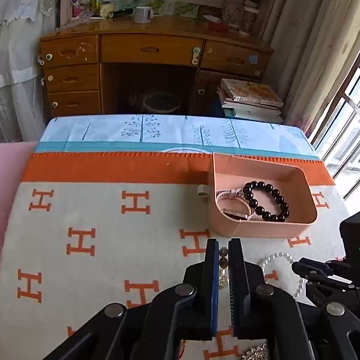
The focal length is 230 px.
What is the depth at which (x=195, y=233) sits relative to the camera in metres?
0.333

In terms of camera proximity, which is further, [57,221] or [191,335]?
[57,221]

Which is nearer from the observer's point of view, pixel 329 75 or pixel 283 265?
pixel 283 265

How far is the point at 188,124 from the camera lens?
0.508 m

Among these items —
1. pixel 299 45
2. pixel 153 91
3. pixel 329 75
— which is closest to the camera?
pixel 329 75

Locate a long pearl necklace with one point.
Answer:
(283,256)

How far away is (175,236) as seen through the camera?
327 millimetres

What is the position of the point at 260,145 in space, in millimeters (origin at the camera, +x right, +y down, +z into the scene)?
(183, -80, 488)

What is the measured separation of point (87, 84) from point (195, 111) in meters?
0.619

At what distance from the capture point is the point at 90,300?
252 mm

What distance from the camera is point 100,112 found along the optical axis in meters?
1.195

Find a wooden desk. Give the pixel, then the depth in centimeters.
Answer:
(154, 62), 99.1 centimeters

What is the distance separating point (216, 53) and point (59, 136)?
83.8 cm

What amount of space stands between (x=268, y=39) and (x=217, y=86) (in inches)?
16.09

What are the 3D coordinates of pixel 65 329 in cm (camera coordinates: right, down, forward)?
(-16.0, 18.8, 22.0)

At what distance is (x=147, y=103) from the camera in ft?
4.344

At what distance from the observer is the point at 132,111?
4.397ft

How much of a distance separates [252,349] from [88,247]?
266 mm

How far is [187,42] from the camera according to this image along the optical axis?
911mm
